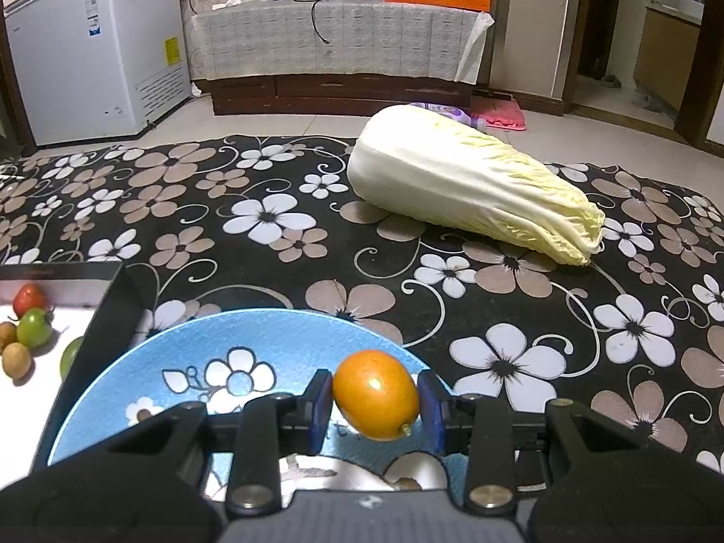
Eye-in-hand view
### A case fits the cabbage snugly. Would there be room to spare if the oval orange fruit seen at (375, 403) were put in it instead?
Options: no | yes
yes

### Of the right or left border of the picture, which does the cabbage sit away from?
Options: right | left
left

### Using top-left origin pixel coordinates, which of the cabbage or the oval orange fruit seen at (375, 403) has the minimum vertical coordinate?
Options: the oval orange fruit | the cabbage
the cabbage

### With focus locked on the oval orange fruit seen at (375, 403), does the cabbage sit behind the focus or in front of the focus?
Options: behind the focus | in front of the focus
behind the focus

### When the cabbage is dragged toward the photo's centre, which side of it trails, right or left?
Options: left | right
right

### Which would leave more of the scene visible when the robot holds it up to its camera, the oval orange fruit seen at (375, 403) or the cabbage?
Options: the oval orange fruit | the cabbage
the oval orange fruit

